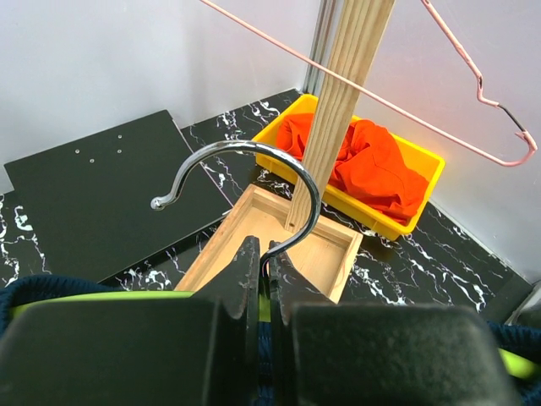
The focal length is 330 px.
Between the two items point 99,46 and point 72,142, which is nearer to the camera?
point 99,46

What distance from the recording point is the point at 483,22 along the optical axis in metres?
0.56

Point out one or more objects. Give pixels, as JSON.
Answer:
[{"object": "hanger", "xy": [254, 147]}]

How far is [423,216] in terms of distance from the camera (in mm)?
712

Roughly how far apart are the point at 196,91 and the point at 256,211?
32.0 cm

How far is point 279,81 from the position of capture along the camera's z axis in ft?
2.94

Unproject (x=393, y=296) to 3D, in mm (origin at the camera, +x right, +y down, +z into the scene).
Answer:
(220, 163, 593)

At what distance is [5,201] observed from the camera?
63.0 centimetres

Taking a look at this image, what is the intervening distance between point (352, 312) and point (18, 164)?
0.73 metres

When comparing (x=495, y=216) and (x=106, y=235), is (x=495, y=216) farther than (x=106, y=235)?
Yes

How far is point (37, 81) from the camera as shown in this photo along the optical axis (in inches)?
21.31

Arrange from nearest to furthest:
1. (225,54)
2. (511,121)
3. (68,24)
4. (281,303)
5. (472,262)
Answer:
(281,303) → (68,24) → (511,121) → (472,262) → (225,54)

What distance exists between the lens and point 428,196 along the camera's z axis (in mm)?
663

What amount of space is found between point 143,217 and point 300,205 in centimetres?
28.6

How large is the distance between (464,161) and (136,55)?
2.279 feet

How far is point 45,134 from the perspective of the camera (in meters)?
0.61

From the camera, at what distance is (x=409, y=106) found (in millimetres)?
743

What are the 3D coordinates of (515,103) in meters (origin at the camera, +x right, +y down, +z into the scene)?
(0.431, -0.181, 0.576)
